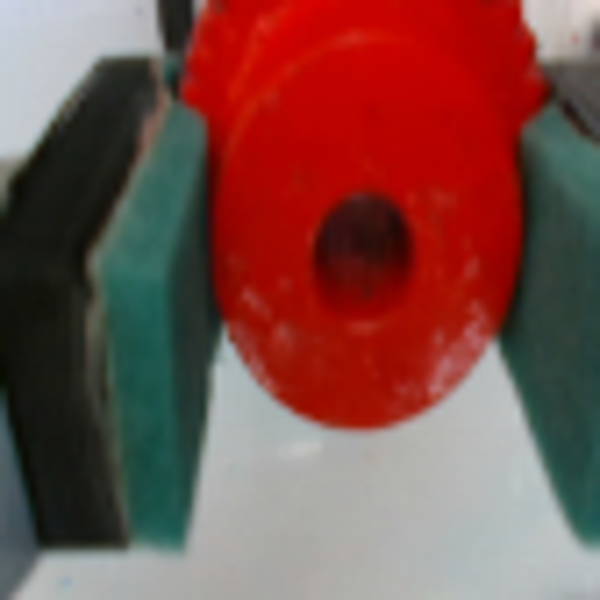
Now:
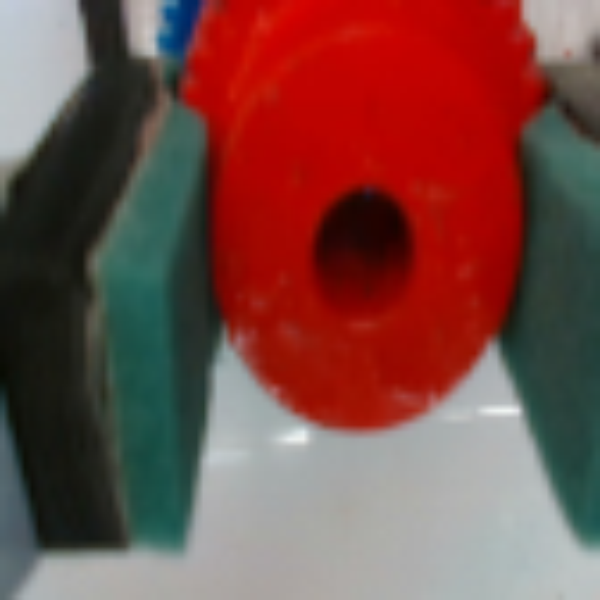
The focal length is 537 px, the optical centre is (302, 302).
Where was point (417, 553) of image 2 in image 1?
[434, 565]
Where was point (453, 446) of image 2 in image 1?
[471, 460]
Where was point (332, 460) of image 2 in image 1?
[352, 476]
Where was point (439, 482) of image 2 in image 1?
[457, 495]
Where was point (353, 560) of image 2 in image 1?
[370, 573]
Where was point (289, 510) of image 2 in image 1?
[308, 525]
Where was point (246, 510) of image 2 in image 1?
[265, 525]
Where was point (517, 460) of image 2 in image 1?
[534, 474]
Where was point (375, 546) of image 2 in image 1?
[392, 559]
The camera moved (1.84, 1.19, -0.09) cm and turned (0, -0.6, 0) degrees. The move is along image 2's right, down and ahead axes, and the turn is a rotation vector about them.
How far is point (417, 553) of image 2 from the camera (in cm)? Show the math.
In image 1: (434, 565)
Lens distortion: too large to triangulate
Depth by eye ≈ 38.9 cm
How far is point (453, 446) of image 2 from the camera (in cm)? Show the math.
In image 1: (471, 460)
Lens distortion: too large to triangulate
Depth by eye ≈ 36.1 cm
